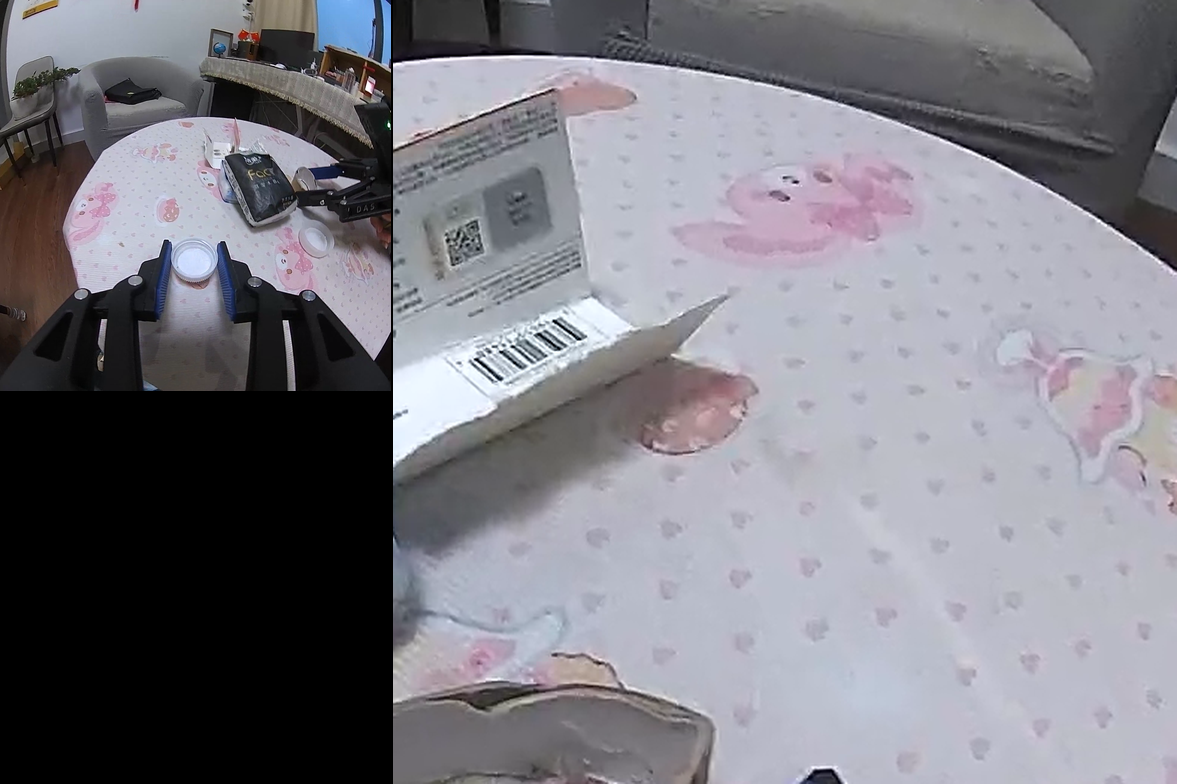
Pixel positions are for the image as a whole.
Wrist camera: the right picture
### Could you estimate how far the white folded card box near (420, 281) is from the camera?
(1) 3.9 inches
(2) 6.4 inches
2

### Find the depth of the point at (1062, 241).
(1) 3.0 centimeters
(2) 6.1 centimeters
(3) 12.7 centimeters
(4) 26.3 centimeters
4

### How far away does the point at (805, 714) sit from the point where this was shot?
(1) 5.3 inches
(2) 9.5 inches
1

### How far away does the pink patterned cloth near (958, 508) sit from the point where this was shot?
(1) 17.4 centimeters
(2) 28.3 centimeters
1

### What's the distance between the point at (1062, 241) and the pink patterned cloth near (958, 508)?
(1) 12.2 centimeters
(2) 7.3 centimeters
1

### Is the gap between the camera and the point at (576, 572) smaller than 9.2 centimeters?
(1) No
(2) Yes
1

